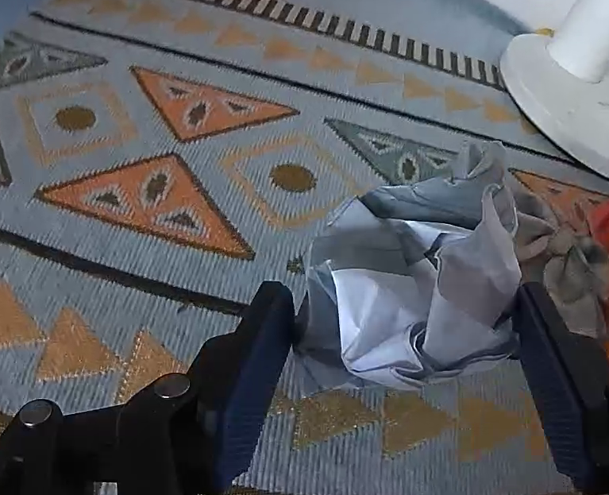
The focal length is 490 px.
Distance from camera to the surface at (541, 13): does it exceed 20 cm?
yes
